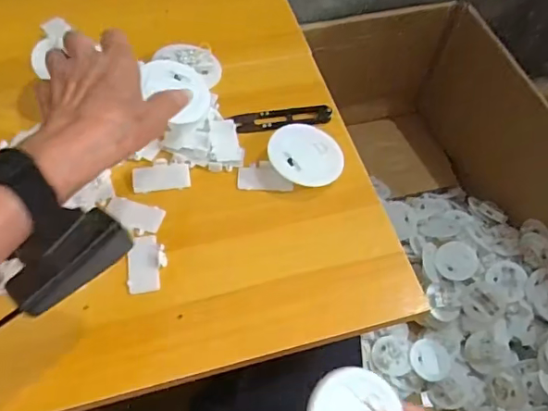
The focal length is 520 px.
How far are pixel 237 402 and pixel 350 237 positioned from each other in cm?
15.6

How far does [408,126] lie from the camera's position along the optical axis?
1.130 m

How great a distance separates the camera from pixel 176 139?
18.06 inches

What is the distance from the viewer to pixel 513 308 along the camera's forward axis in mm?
832

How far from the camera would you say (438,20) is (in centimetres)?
97.8

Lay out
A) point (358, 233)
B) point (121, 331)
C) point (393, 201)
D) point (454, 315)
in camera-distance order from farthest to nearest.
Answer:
point (393, 201)
point (454, 315)
point (358, 233)
point (121, 331)

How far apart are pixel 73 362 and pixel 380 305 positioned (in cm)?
22.5

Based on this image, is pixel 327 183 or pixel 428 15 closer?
pixel 327 183

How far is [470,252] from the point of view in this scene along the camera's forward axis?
86.6cm

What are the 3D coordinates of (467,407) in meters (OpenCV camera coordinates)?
(0.301, 0.315, 0.805)

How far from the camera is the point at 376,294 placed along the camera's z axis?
387mm

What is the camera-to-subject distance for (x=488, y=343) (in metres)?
0.829

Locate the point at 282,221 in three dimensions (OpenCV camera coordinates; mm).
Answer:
(7, 13, 427)

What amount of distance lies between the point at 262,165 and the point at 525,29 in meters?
0.767

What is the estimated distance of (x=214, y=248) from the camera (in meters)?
0.412

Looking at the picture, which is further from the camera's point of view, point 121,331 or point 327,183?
point 327,183

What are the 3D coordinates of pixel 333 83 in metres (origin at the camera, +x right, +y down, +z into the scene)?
(0.138, -0.281, 1.191)

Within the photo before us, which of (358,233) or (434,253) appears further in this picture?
(434,253)

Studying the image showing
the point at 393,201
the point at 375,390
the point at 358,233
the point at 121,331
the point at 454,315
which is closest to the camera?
the point at 375,390

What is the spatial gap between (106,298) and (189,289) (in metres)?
0.061

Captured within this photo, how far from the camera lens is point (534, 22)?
0.978 meters

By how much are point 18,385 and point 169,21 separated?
1.268 ft

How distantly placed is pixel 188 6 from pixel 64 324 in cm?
36.8
